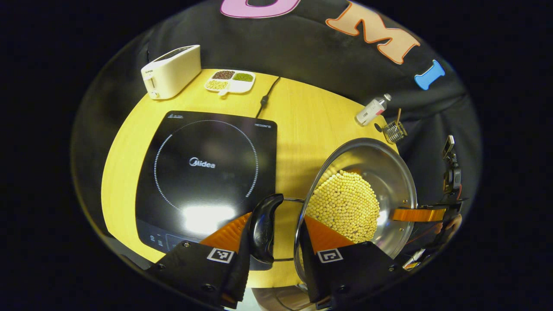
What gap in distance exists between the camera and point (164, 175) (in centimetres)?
18.1

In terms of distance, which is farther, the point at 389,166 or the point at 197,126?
the point at 197,126

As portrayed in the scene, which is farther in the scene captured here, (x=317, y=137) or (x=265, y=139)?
(x=317, y=137)

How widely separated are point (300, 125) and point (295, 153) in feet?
0.35

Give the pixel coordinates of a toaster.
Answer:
(170,71)

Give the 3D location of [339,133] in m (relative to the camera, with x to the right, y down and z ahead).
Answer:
(0.204, -0.091, 0.411)

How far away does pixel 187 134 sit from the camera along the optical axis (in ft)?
0.74

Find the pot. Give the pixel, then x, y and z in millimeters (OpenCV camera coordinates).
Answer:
(389,172), at (198, 29, 183)

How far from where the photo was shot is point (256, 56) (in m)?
0.35

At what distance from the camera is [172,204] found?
0.546 ft

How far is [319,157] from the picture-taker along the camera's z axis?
341mm

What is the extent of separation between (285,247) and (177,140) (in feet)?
1.05

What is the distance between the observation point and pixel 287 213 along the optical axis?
25.4 cm

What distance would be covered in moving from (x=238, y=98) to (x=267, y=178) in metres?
0.28

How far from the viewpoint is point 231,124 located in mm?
262

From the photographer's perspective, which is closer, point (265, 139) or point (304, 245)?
point (304, 245)

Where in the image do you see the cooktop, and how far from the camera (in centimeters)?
[207,172], 21.0 centimeters

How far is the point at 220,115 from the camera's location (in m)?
0.26

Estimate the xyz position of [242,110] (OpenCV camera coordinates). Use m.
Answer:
(-0.093, -0.147, 0.345)

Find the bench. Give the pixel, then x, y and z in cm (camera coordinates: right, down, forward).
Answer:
(302, 116), at (7.6, -14.1, 39.1)

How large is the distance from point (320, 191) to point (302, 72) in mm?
481
